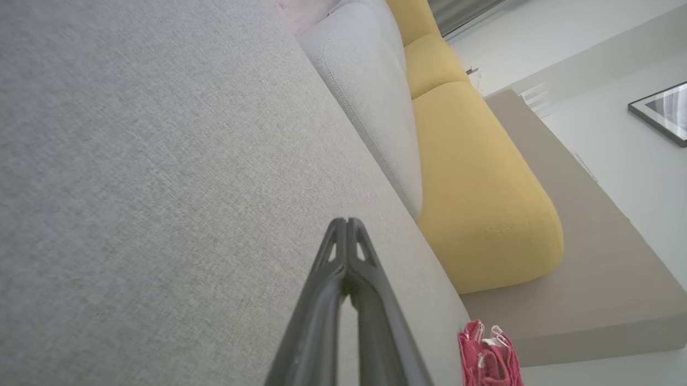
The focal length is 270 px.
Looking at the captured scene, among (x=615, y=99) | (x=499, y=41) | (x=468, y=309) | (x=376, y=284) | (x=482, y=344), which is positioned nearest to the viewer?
(x=376, y=284)

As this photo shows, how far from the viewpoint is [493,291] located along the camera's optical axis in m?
0.892

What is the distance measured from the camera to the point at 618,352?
2.263 ft

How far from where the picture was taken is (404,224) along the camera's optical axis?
0.455 metres

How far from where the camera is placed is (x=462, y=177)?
35.94 inches

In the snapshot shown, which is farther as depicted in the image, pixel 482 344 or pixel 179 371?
pixel 482 344

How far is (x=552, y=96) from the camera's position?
1726 mm

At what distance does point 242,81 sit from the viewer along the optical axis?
0.767ft

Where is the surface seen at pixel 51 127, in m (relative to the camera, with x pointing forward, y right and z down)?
(0.116, -0.132, -0.030)

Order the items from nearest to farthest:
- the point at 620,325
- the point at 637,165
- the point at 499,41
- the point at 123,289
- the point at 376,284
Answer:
the point at 376,284 → the point at 123,289 → the point at 620,325 → the point at 637,165 → the point at 499,41

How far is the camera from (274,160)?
229 mm

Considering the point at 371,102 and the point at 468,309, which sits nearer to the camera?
the point at 371,102

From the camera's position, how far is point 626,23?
150.3cm

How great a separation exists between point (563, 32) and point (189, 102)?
8.384 feet

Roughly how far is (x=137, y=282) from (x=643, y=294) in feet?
3.552

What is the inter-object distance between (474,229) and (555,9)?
2.550m

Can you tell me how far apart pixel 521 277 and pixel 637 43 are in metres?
1.763

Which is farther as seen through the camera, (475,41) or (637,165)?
(475,41)

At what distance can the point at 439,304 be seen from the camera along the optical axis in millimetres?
458

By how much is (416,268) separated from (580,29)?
7.542ft

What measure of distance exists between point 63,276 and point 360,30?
988 mm

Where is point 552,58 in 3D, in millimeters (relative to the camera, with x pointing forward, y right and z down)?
(1672, 1324, -855)

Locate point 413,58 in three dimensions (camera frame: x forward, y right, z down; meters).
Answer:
(2.144, 0.553, -1.067)
